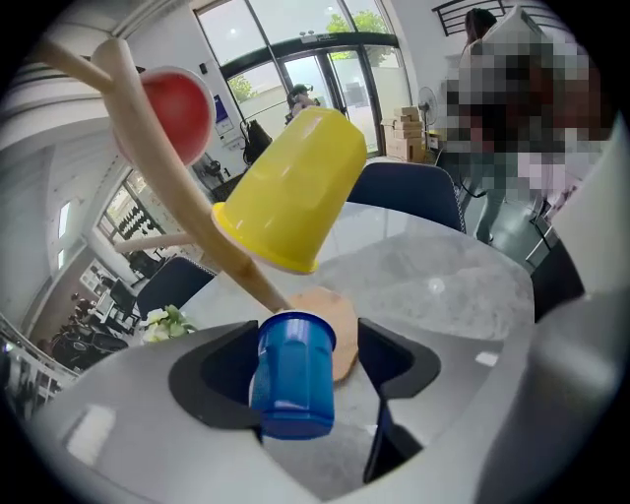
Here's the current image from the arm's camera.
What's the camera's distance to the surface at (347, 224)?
It's 38.4 cm away.
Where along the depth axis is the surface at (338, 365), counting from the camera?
Depth: 16.9 cm.
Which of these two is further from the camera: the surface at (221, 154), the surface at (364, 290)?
The more distant is the surface at (221, 154).
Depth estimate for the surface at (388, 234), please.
Somewhere near 31.6 cm.
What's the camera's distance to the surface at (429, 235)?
Roughly 27.4 cm from the viewpoint.
